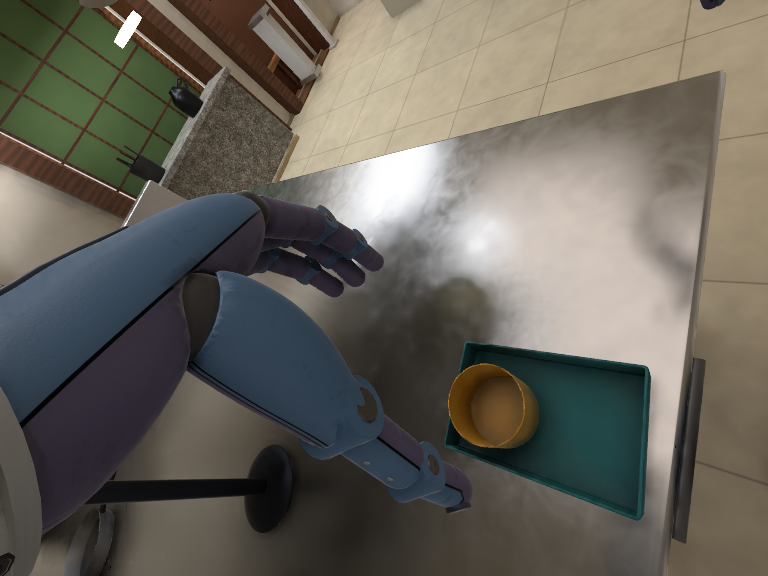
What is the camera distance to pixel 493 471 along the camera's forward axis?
1.765 ft

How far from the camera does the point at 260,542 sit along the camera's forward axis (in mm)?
780

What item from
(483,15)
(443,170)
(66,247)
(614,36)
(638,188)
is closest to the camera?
(638,188)

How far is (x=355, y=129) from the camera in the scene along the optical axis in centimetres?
320.4

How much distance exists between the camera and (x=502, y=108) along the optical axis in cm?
210.8

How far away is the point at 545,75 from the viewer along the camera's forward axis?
78.49 inches

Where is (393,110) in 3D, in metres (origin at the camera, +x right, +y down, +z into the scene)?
(0.082, -1.536, 2.909)

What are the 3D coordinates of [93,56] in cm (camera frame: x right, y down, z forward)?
(-270.0, -215.2, 312.4)

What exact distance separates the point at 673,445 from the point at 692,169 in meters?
0.417

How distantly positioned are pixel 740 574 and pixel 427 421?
1.038 metres

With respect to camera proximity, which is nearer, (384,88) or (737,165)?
(737,165)

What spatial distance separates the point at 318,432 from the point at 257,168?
411.1cm

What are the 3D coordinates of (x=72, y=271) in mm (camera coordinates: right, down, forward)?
(-60, -3, 65)

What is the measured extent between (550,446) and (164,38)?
4506 mm

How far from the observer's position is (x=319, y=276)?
221 millimetres

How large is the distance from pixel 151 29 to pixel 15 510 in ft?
14.985

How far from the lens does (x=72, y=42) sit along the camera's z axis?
301.6 centimetres

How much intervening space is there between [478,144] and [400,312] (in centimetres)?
46.4

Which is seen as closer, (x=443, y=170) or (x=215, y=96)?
(x=443, y=170)

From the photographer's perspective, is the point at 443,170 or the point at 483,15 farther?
the point at 483,15

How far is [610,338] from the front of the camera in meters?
0.510

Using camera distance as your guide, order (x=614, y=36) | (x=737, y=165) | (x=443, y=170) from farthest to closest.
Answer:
1. (x=614, y=36)
2. (x=737, y=165)
3. (x=443, y=170)

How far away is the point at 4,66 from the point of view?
9.001 ft
